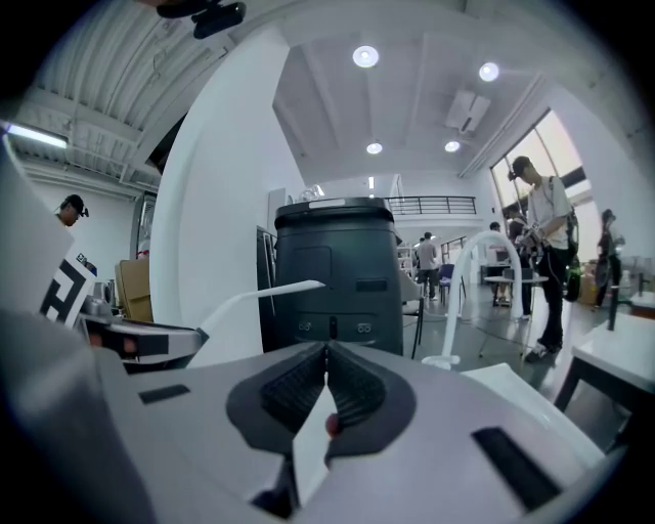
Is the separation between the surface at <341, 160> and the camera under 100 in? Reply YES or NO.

NO

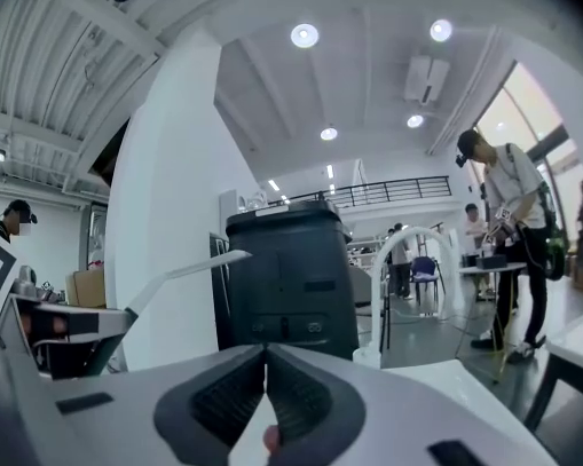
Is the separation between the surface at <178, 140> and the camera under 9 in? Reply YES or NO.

NO

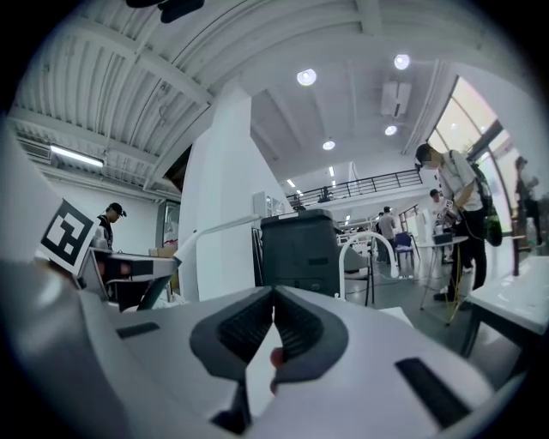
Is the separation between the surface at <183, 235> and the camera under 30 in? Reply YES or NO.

NO

